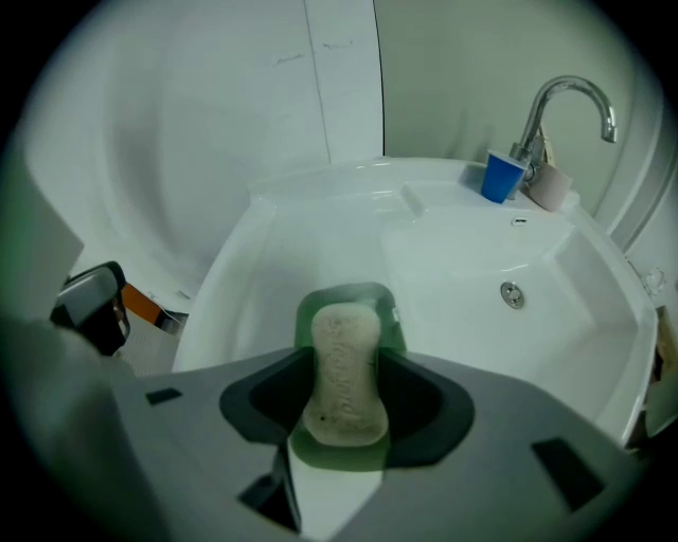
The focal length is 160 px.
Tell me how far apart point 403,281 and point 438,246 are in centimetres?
8.2

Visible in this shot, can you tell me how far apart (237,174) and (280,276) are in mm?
263

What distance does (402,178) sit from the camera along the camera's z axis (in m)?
0.251

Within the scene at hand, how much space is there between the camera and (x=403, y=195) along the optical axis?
248 millimetres

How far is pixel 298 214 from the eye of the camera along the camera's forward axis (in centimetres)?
23.5

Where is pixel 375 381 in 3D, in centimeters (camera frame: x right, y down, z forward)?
(2.4, 7.8, 9.7)

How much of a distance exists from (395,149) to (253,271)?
0.427 meters

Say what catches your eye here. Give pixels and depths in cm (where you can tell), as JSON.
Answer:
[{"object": "blue cup", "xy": [495, 177]}, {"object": "drain", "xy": [513, 296]}, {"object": "chrome faucet", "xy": [568, 83]}, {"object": "white sink", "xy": [318, 228], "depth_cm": 21.2}, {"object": "beige cup", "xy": [551, 190]}, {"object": "green soap dish", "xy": [344, 292], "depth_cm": 12.3}]

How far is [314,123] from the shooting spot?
204 mm

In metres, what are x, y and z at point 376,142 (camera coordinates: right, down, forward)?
(0.060, -0.216, 0.227)

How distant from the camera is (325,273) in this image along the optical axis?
0.167 meters

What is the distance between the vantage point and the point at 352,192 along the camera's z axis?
260 millimetres

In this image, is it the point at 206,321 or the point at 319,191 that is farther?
the point at 319,191

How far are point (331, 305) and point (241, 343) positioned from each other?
9.1cm

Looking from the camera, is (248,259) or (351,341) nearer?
(351,341)

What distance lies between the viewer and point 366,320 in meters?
0.112

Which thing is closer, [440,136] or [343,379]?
[343,379]

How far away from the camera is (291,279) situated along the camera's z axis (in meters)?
0.162
